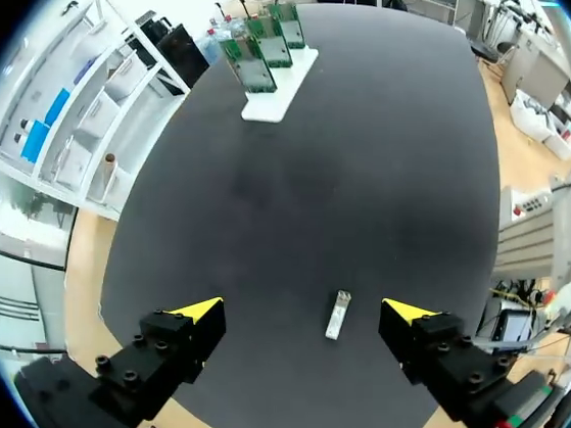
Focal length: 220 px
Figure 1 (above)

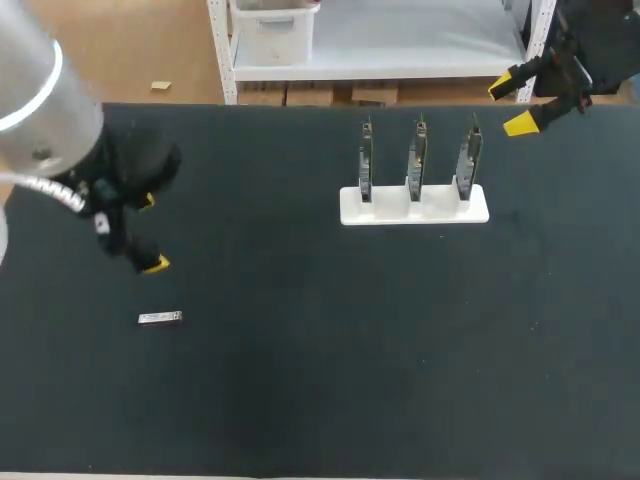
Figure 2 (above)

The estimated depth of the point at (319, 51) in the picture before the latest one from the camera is three hundred eighty millimetres.
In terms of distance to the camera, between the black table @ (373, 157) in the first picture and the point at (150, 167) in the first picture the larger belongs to the point at (150, 167) in the first picture.
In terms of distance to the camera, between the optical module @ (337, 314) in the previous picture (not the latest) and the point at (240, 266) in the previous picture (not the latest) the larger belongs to the point at (240, 266) in the previous picture (not the latest).
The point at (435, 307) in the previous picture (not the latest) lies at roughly one hundred ninety-four millimetres from the camera.
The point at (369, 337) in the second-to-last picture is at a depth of two hundred seven millimetres.
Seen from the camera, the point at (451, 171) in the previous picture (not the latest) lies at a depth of two hundred thirty-six millimetres.
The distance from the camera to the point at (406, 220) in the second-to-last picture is two hundred thirty-seven millimetres.
